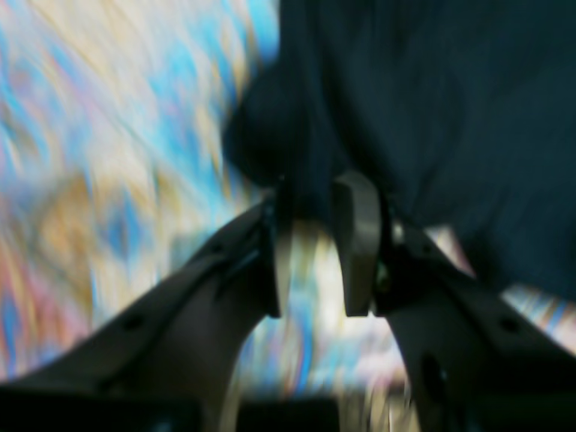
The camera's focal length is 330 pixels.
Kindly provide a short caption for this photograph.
A gripper reaches towards dark, crumpled material on a colourful patterned surface.
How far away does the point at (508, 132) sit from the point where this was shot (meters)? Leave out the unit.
0.184
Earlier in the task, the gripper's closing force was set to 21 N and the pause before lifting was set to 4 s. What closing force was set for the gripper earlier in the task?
The closing force was set to 21 N.
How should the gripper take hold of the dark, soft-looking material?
It should pinch a raised fold gently and lift slowly so that the material does not slip or snag.
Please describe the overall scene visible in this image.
Dark, crumpled material that looks like fabric lies over a surface with a multicoloured pattern of blue, orange and white. Two dark gripper fingers extend from the bottom of the view towards the material. The image is blurry, so fine details are difficult to distinguish.
